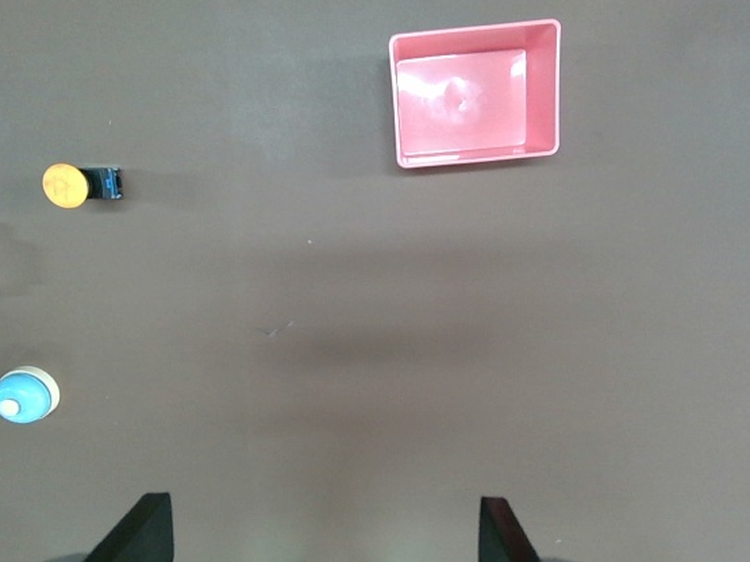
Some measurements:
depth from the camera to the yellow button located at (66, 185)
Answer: 46.2cm.
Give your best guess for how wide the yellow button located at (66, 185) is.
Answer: 3.8cm.
